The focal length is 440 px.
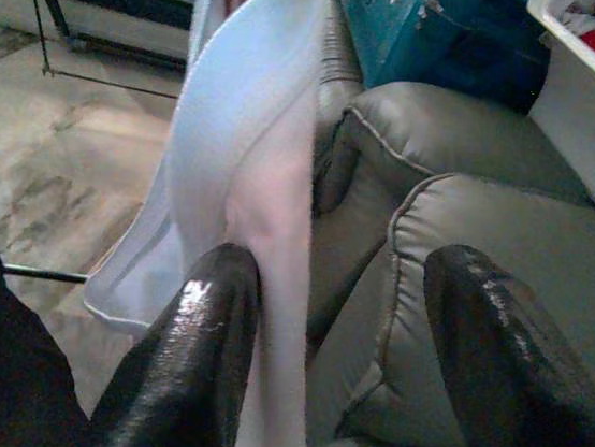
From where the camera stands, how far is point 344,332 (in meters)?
0.43

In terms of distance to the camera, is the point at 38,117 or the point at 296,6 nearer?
the point at 296,6

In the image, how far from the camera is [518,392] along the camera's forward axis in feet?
0.20

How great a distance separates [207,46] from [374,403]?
0.963 feet

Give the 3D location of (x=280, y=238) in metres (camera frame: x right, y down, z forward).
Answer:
(-0.004, 0.003, 0.092)

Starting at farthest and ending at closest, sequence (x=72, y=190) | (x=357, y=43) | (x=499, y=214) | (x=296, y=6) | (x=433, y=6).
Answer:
(x=72, y=190) → (x=357, y=43) → (x=433, y=6) → (x=499, y=214) → (x=296, y=6)

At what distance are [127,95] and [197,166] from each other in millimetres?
1150

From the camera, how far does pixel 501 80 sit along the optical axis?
1.671ft

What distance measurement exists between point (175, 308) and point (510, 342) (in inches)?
2.04

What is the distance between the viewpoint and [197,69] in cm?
9.4

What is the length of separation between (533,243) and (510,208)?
0.104ft

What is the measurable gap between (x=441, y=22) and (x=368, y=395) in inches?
15.76

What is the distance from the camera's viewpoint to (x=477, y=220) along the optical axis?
12.75 inches

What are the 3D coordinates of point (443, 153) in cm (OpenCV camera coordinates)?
(13.0, -6.3, 38.3)

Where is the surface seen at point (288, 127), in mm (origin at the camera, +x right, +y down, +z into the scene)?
(-2, -20, 90)

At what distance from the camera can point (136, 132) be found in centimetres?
104.8

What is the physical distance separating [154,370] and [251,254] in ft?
0.12

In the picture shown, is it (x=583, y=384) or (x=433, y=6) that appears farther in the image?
(x=433, y=6)

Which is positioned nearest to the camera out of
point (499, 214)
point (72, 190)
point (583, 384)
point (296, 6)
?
point (583, 384)

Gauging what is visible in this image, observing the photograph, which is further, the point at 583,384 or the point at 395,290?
the point at 395,290

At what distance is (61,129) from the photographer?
0.99m

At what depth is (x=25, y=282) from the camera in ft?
2.58

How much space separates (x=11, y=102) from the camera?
3.253 ft
